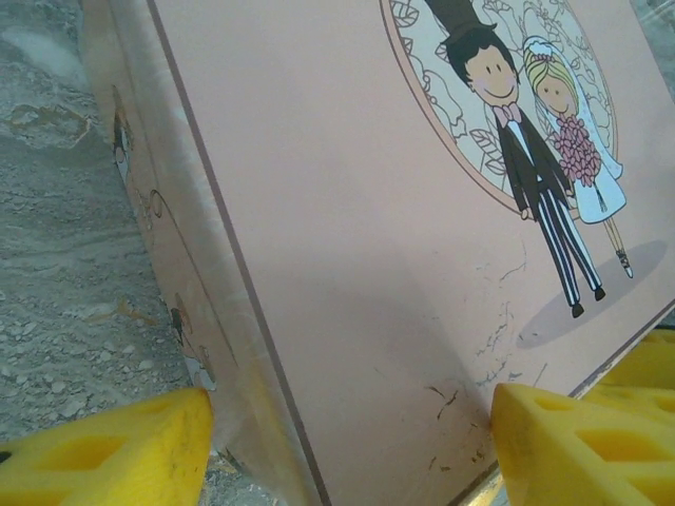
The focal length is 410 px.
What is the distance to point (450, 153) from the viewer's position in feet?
0.359

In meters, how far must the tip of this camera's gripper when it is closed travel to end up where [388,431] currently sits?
0.013

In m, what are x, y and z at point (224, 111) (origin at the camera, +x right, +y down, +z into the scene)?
(-0.023, -0.029, 0.083)

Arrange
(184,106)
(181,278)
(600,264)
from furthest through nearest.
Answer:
(600,264), (181,278), (184,106)

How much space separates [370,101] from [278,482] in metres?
0.088

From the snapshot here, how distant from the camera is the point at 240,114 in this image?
8.5 cm

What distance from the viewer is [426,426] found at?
3.39 inches

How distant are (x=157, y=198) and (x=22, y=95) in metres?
0.074

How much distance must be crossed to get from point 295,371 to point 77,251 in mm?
99

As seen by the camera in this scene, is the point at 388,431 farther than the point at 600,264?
No

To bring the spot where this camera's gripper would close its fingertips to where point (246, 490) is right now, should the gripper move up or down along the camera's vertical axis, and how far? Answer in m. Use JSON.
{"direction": "down", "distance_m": 0.050}

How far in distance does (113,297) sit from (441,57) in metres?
0.128

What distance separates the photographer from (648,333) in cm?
14.1

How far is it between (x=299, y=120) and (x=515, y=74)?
8.5cm

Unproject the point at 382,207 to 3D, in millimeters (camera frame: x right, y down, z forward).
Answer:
(11, -10, 94)

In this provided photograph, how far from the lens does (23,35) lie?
0.142 m

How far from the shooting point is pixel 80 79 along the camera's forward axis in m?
0.148

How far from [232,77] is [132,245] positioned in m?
0.084

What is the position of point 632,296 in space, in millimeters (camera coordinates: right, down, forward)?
(103, 15, 142)

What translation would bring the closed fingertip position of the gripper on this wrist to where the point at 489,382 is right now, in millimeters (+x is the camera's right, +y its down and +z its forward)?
(34, -5, 2)

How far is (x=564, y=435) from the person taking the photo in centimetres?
6.6

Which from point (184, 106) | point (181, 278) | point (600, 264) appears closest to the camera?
point (184, 106)

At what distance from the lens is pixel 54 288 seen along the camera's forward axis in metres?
0.130

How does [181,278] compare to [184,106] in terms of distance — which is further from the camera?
[181,278]

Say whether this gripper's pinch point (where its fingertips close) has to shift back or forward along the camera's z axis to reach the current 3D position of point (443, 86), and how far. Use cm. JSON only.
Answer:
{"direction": "forward", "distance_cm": 2.1}

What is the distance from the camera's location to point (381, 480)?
80mm

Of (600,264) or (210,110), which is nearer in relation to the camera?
(210,110)
